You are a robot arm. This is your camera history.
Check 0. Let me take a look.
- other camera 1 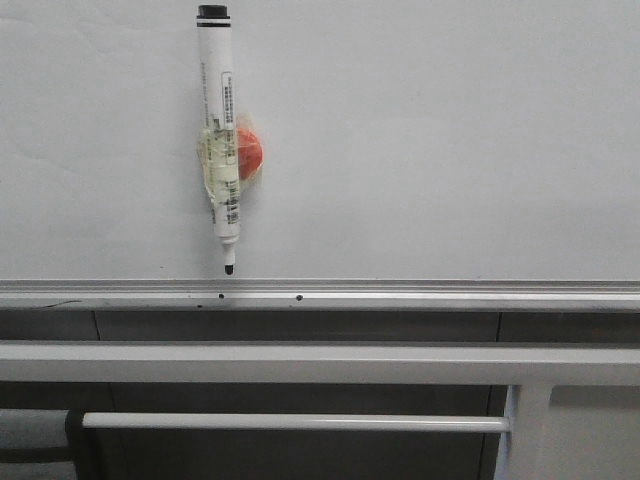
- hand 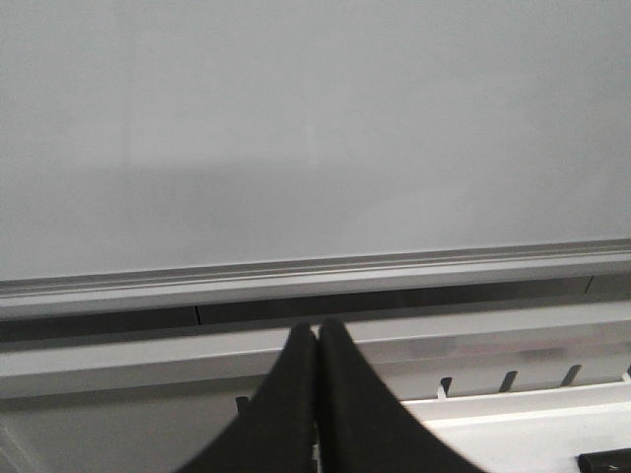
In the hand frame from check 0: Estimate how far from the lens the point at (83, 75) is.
about 19.8 centimetres
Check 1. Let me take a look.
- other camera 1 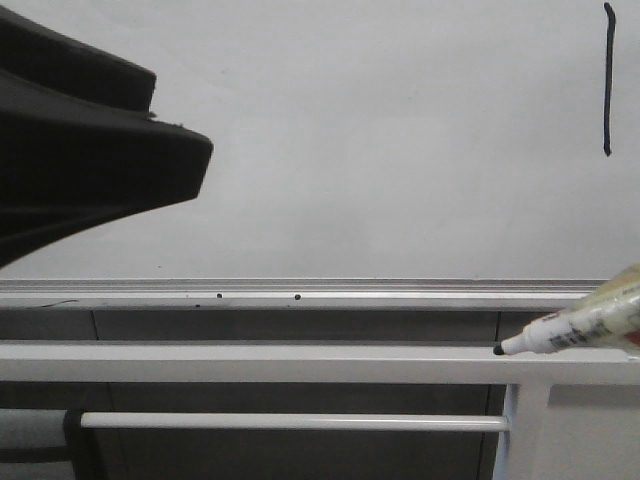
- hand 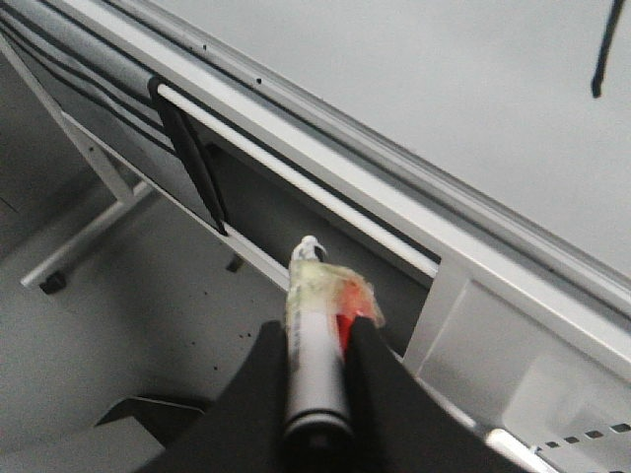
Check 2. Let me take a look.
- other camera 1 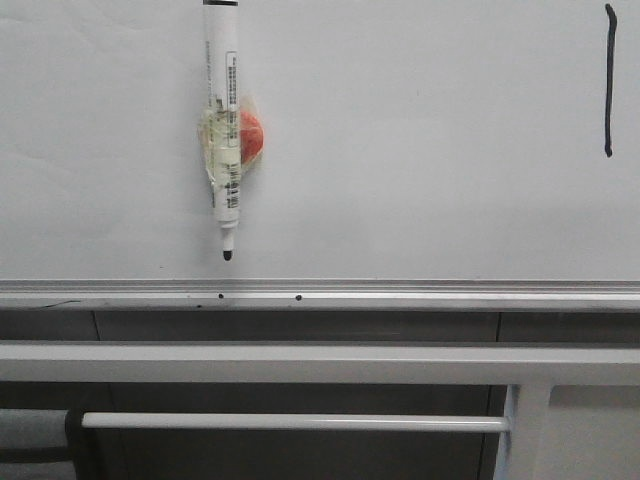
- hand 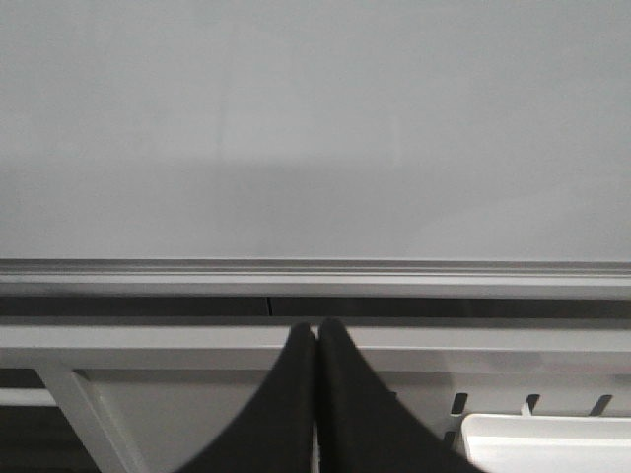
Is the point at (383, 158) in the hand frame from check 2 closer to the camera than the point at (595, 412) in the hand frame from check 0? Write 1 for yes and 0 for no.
1
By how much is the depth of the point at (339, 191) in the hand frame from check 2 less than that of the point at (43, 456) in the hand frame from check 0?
5.1 centimetres
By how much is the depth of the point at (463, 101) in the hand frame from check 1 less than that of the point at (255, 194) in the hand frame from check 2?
4.0 centimetres
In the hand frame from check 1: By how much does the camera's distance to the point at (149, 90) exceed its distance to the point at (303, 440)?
about 33.0 centimetres
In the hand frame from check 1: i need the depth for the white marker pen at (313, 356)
about 9.7 centimetres
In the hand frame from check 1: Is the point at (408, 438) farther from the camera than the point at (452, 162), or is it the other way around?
the point at (452, 162)
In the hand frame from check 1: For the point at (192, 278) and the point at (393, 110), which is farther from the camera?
the point at (192, 278)
